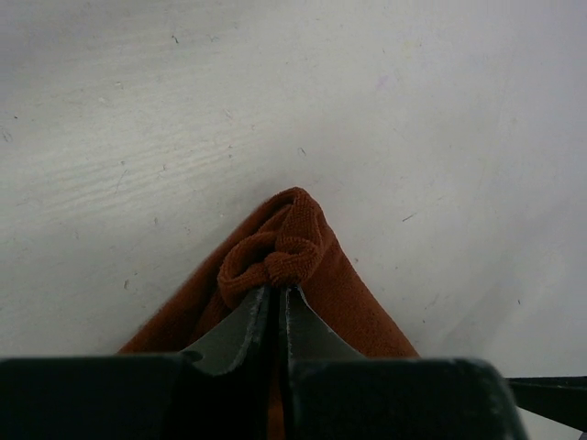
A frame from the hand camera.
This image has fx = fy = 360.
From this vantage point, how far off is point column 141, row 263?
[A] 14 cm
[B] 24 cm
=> [A] 14 cm
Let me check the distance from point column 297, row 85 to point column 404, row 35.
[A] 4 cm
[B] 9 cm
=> [B] 9 cm
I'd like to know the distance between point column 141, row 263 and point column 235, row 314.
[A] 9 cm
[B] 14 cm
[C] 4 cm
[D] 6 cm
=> [D] 6 cm
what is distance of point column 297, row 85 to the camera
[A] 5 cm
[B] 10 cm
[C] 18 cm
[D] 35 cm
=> [C] 18 cm
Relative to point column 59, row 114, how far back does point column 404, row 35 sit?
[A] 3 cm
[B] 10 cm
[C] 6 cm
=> [B] 10 cm
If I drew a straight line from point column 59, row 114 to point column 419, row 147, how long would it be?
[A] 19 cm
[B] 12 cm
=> [A] 19 cm
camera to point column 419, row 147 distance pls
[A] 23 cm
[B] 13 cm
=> [A] 23 cm
